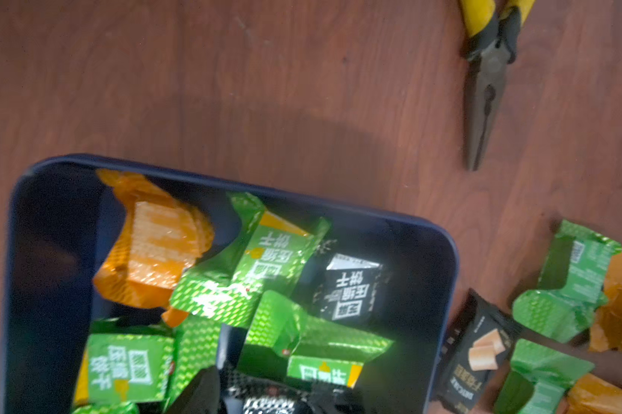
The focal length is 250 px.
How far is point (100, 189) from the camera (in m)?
0.145
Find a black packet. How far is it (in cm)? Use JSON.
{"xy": [459, 388], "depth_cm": 18.2}
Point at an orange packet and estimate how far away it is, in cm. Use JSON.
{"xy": [166, 233], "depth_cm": 13.3}
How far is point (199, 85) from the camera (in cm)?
14.8
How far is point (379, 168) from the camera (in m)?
0.170
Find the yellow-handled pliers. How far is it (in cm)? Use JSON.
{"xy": [492, 32], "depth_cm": 15.6}
